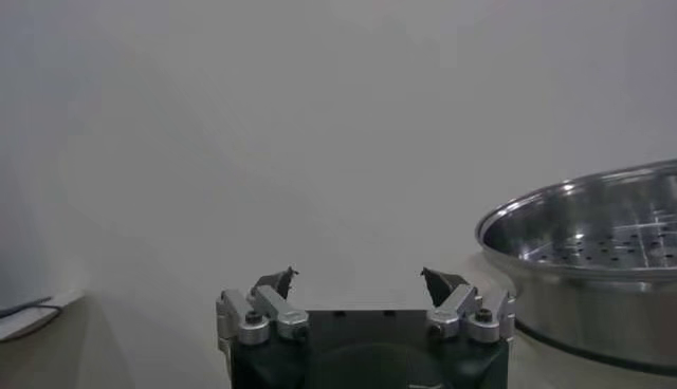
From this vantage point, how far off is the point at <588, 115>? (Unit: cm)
58.5 cm, roughly.

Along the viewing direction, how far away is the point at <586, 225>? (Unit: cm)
41.7 cm from the camera.

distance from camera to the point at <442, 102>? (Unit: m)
About 0.584 m.

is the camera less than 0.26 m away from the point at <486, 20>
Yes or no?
No

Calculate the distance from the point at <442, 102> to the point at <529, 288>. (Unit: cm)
That's roughly 37.6 cm.

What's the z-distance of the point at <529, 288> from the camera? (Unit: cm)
Looks like 29.2 cm.

